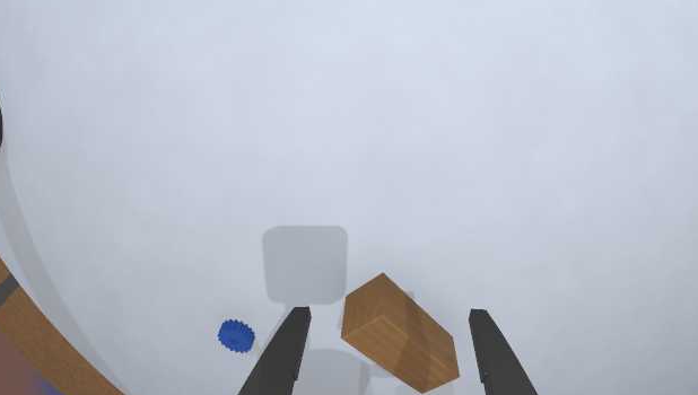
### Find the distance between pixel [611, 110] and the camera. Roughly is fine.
20 centimetres

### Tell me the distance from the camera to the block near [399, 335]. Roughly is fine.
24 centimetres

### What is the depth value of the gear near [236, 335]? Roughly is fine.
31 centimetres

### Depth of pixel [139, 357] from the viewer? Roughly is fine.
38 centimetres

